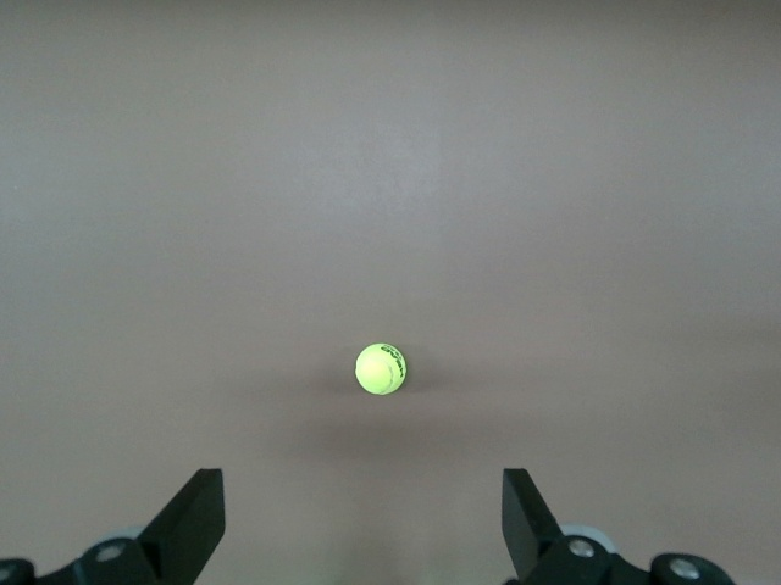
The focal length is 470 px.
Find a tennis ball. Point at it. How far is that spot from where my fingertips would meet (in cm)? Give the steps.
Where the fingertips would meet: pixel (364, 476), depth ≈ 16.4 cm
Tennis ball: pixel (380, 367), depth ≈ 60.1 cm
Ahead = object depth − fingertip depth = 60.1 − 16.4 = 43.7 cm
Right of the fingertips ≈ -0.8 cm
Down from the fingertips ≈ 2.6 cm
Distance = √(ahead² + right² + down²) = √(43.7² + (-0.8)² + 2.6²) = 43.8 cm
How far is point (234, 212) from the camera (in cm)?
63.8
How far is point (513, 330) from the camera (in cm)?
64.8
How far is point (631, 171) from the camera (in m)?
0.624
